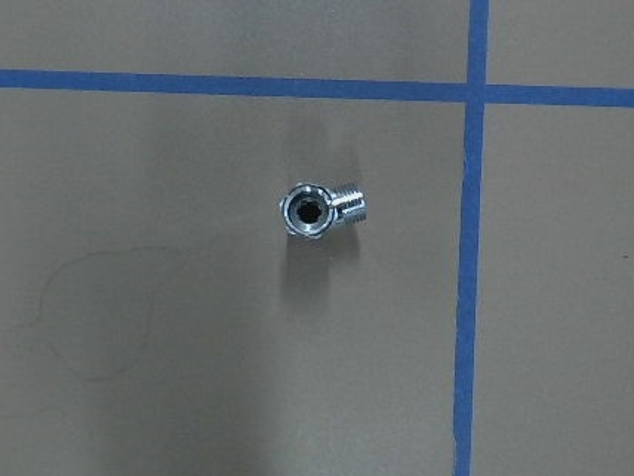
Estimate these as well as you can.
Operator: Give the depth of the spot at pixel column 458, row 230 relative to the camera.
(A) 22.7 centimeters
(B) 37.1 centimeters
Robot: (B) 37.1 centimeters
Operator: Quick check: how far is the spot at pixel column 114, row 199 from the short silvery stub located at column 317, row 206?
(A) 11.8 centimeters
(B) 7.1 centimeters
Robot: (A) 11.8 centimeters
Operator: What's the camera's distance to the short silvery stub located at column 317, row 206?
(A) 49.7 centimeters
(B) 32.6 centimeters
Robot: (B) 32.6 centimeters
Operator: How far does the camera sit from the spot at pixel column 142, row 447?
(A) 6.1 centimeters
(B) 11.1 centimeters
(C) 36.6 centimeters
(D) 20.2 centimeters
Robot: (C) 36.6 centimeters
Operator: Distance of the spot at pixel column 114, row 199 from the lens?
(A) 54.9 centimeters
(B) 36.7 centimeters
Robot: (B) 36.7 centimeters
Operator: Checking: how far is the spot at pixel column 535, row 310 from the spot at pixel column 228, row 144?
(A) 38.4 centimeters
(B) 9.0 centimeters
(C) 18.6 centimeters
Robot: (C) 18.6 centimeters
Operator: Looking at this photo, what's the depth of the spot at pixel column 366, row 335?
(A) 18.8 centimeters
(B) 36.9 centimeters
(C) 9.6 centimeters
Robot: (B) 36.9 centimeters
